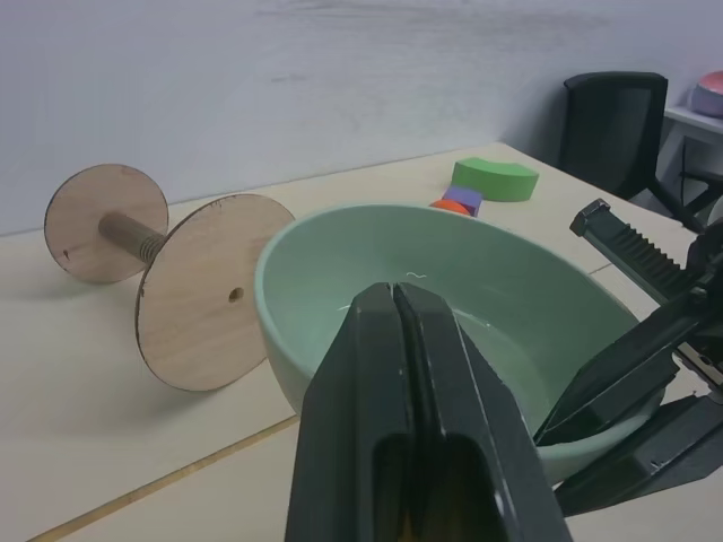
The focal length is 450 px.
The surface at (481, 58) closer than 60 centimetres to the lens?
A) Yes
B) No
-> B)
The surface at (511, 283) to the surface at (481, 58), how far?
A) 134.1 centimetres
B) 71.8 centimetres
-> B)
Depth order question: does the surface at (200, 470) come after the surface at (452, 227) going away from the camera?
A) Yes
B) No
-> A)
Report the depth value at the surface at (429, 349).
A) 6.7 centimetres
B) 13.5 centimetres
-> A)
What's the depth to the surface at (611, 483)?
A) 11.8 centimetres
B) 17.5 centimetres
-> A)
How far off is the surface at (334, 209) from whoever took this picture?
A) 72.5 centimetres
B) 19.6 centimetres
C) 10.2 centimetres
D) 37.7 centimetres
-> B)
